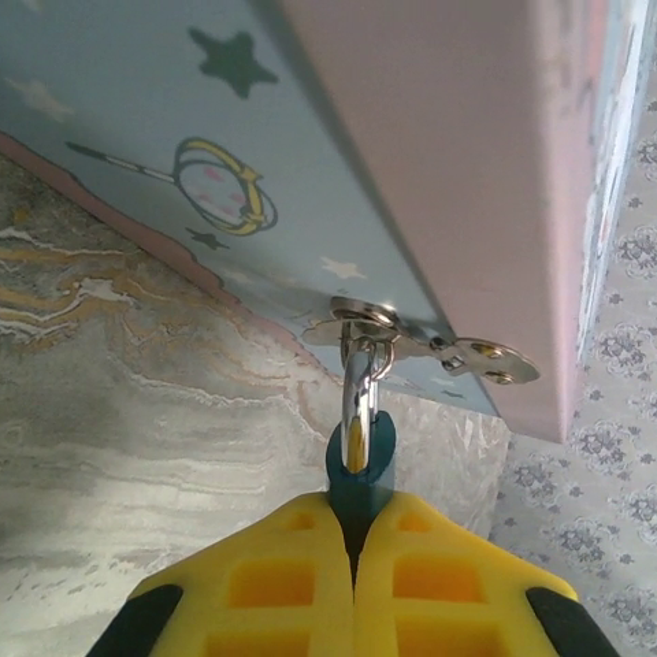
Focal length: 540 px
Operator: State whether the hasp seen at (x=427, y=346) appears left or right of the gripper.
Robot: Right!
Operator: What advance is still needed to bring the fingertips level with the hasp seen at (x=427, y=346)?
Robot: 1.8 cm along the approach axis.
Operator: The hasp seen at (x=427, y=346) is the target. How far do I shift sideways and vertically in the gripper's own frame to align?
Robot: You'd move 1.3 cm right and 2.7 cm up.
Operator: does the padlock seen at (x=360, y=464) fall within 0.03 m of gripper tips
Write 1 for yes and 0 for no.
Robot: 1
